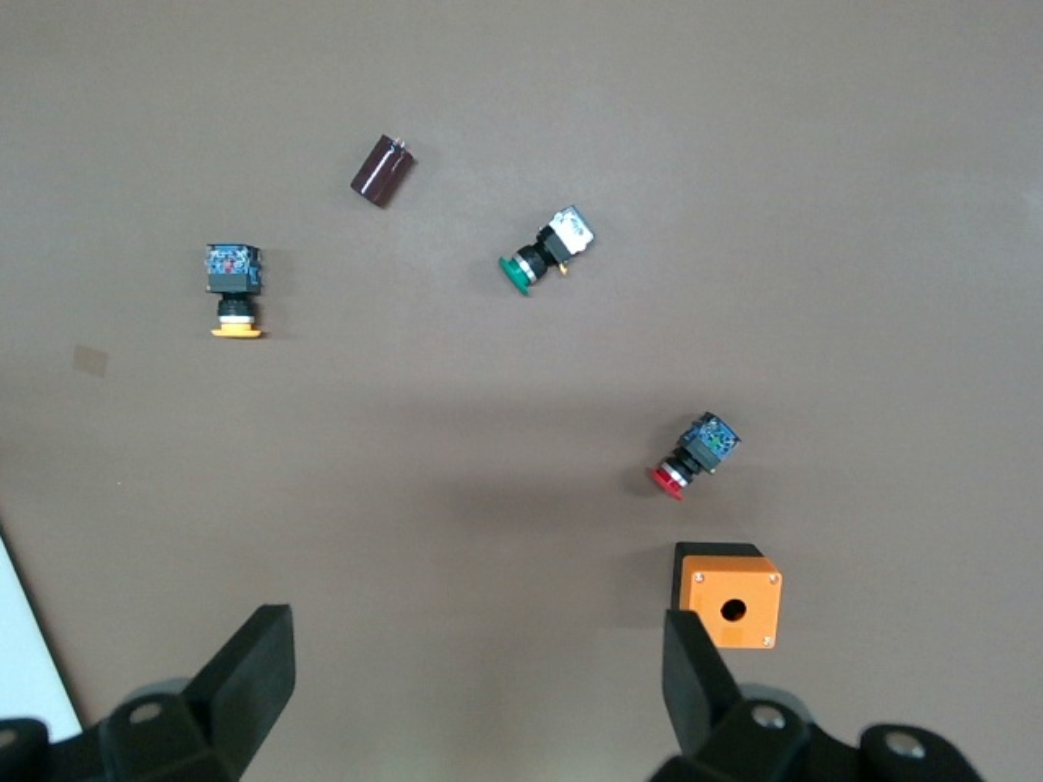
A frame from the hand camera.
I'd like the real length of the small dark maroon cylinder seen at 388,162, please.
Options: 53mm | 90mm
53mm
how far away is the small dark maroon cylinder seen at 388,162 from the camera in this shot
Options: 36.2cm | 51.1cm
51.1cm
